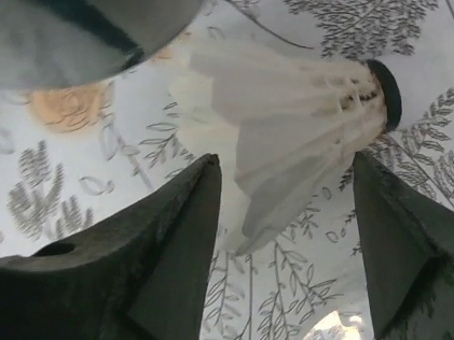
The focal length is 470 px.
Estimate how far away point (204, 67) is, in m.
0.149
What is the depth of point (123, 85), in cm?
16.8
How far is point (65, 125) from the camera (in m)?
0.166
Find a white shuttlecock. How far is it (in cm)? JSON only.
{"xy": [285, 113], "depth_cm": 14.4}
